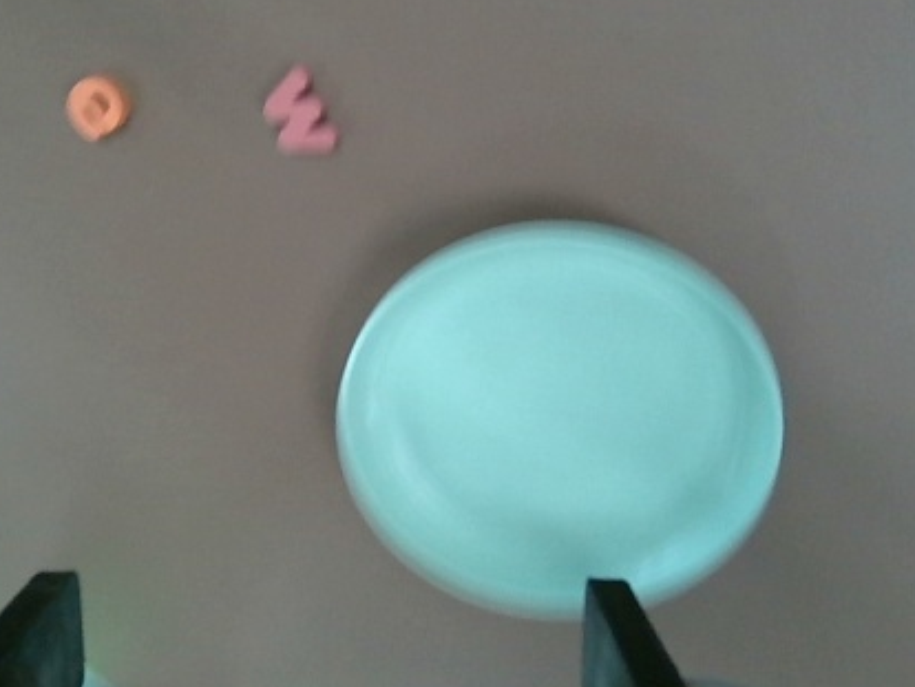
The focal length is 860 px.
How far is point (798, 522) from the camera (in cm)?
41.1
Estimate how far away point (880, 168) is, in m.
0.346
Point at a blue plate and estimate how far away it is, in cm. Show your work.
Position in the image: (560, 409)
Edge pixels: (339, 419), (781, 419)
Span in pixels = 781 - 339 = 442 px
Physical span: about 20.0 cm
Distance from the camera = focal length * physical span / span in pixels = 860 * 20.0 / 442 = 38.9 cm
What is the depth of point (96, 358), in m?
0.444
